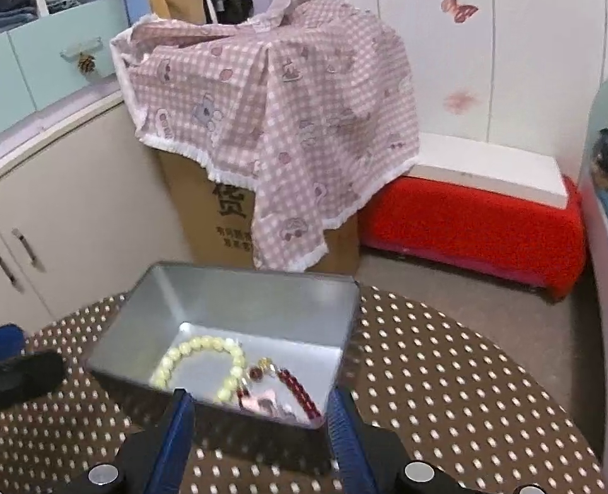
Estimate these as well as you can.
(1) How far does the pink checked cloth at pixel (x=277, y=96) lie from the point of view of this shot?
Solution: 0.729 m
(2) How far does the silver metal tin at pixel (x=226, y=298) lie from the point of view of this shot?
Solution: 0.256 m
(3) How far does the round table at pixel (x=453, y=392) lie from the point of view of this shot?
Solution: 0.225 m
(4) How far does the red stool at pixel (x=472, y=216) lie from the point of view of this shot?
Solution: 1.135 m
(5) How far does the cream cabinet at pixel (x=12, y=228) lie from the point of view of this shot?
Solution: 0.677 m
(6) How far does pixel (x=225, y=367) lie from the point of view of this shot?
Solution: 0.258 m
